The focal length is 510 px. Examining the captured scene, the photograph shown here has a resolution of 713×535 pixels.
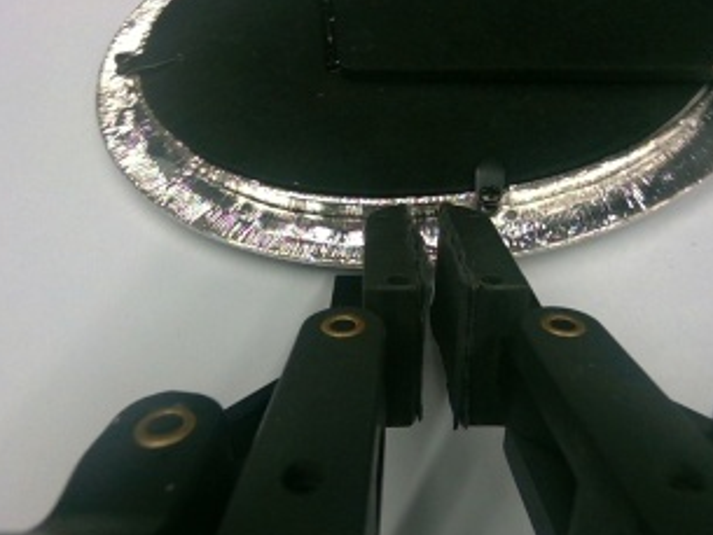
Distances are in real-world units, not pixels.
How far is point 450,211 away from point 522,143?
0.03 meters

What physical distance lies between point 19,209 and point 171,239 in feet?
0.16

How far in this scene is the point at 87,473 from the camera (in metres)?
0.05

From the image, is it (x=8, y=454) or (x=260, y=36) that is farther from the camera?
(x=260, y=36)

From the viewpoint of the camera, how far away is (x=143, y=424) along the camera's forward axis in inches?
2.34

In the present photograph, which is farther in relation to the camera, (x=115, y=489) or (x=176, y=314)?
(x=176, y=314)

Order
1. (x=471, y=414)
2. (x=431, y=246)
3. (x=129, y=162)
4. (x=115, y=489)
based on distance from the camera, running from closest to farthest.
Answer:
(x=115, y=489) → (x=471, y=414) → (x=431, y=246) → (x=129, y=162)

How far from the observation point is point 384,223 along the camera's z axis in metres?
0.10

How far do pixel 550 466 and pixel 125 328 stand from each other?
93mm

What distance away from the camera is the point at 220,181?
4.46 inches

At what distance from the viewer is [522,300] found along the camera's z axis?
7.4 cm

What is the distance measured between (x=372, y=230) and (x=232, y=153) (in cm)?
4.3

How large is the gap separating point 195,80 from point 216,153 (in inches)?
1.09

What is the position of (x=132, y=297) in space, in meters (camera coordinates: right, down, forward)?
(-0.051, 0.007, 0.119)

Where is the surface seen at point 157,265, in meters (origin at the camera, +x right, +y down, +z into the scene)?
(-0.044, 0.000, 0.115)

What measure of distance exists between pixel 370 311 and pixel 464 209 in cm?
3.6

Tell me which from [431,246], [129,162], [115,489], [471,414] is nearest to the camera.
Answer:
[115,489]

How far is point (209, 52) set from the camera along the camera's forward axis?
138 millimetres

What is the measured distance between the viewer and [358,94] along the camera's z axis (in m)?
0.12

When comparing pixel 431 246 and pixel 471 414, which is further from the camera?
pixel 431 246

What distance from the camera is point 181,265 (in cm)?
11.2

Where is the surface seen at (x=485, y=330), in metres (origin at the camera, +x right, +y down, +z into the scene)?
(0.019, 0.010, 0.075)

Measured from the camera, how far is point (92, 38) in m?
0.16
